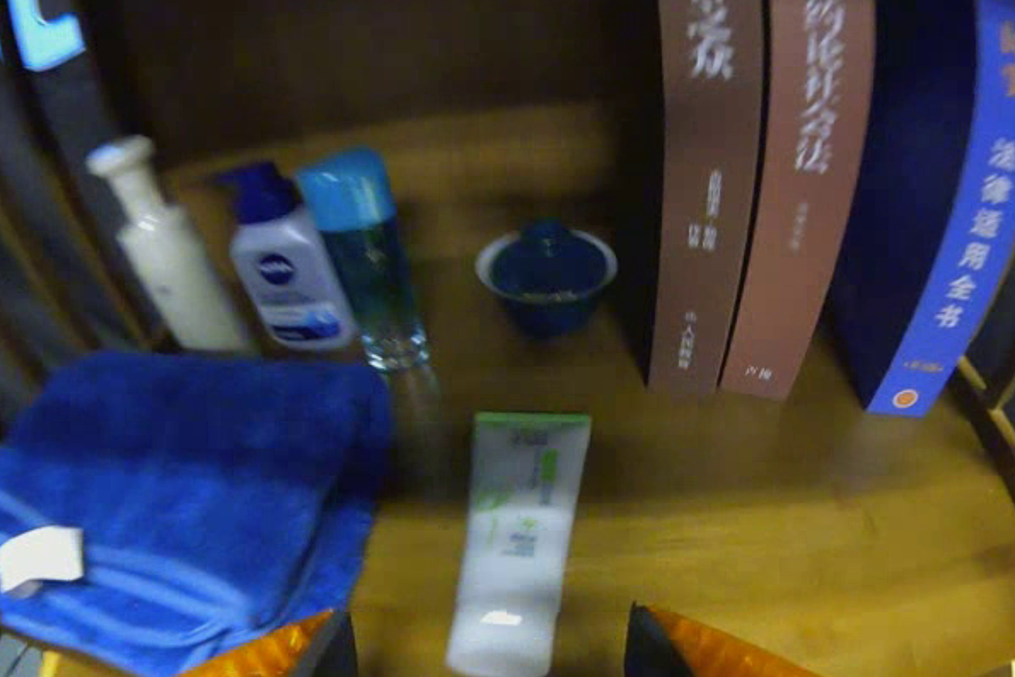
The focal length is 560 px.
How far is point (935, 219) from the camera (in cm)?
15.8
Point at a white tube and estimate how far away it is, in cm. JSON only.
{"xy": [519, 544], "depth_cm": 22.1}
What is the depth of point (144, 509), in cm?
18.2
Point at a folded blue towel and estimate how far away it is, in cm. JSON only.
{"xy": [190, 500], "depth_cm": 18.3}
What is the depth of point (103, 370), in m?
0.228
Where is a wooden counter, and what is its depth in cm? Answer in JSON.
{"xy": [819, 534], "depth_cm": 20.4}
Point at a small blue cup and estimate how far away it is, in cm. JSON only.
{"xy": [548, 275], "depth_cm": 28.9}
